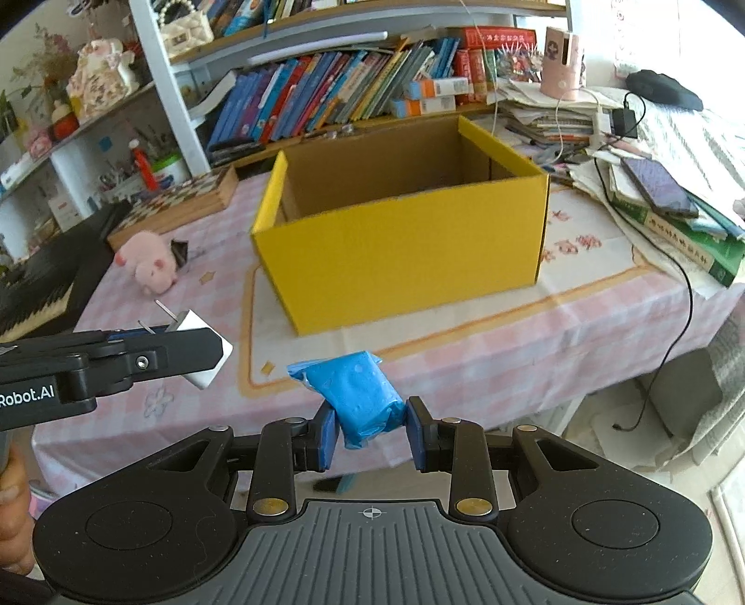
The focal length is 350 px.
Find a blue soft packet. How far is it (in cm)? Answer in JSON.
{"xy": [359, 395], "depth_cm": 13.0}
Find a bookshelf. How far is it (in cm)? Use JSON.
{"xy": [326, 98], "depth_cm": 66.7}
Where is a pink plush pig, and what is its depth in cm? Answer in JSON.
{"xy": [152, 267], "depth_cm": 39.5}
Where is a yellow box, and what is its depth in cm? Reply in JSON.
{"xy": [405, 256], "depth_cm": 27.1}
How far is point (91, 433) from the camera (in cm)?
27.7
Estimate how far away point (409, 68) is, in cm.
64.0
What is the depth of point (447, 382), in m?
0.284
